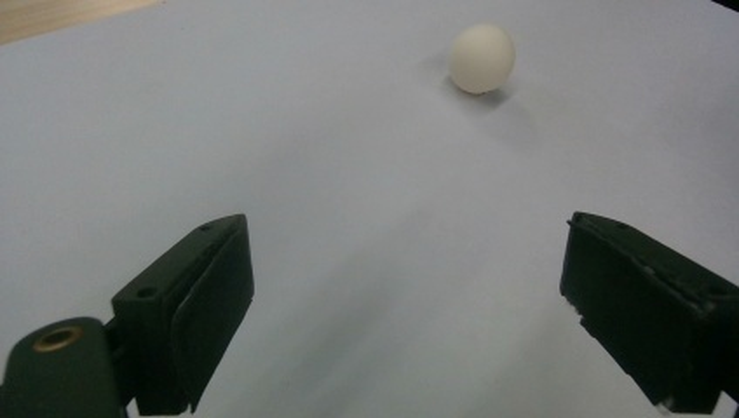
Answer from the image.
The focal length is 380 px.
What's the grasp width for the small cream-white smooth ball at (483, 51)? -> About 3.7 centimetres across.
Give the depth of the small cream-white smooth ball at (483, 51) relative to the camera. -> It's 21.5 centimetres away.
